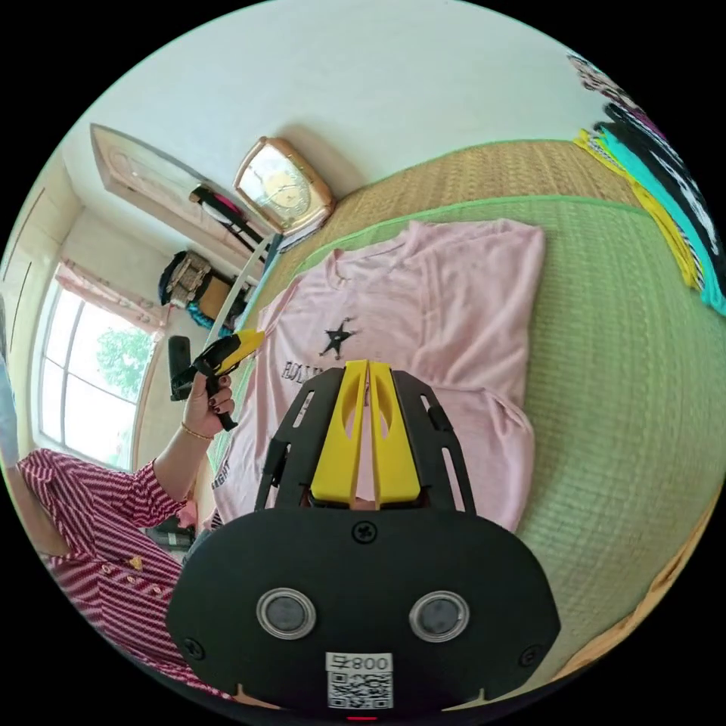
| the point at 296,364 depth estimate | 35.7 cm |
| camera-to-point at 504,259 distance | 18.4 cm |
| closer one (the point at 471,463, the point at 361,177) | the point at 471,463 |
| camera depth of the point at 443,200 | 27.9 cm |
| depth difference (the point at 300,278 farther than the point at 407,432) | 40.5 cm |
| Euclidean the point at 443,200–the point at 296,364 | 38.3 cm |
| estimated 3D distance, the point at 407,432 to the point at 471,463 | 11.2 cm |
